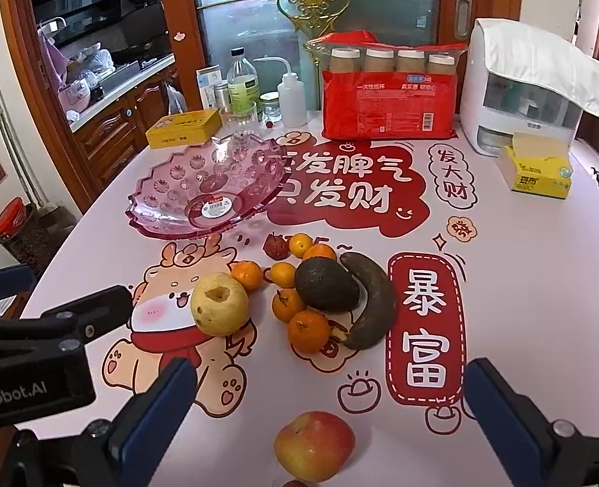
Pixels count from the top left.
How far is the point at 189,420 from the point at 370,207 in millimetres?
392 millimetres.
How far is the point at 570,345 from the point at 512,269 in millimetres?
139 millimetres.
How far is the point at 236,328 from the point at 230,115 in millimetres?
580 millimetres.
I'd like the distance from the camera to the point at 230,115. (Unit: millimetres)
734 millimetres.
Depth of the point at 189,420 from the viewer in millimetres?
290 millimetres.
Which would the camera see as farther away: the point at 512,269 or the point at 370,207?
The point at 370,207.
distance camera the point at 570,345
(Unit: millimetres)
279 millimetres.
